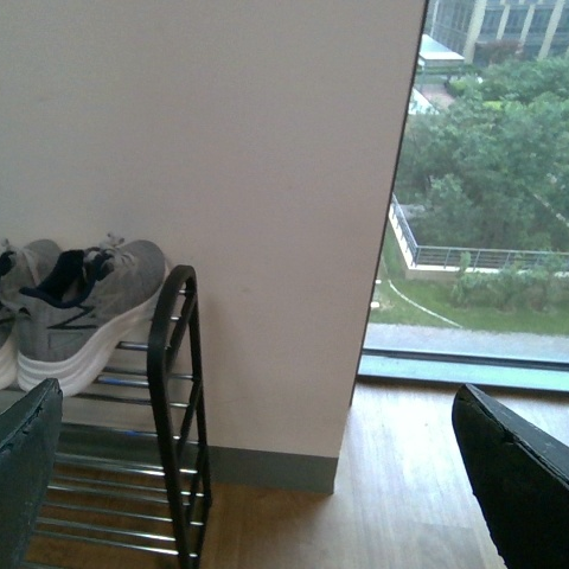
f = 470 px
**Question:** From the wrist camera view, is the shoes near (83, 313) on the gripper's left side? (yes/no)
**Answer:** yes

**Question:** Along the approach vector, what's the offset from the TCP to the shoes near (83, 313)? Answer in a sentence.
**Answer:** The forward offset of the shoes near (83, 313) from the gripper's fingertips along the approach axis is 324 mm.

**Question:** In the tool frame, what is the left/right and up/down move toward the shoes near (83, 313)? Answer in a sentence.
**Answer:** The in-plane displacement from the gripper axis to the shoes near (83, 313) amounts to 146 mm to the left and 189 mm down.

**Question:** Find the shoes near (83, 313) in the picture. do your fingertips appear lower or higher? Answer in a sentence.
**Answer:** The fingertips are lower in the picture.

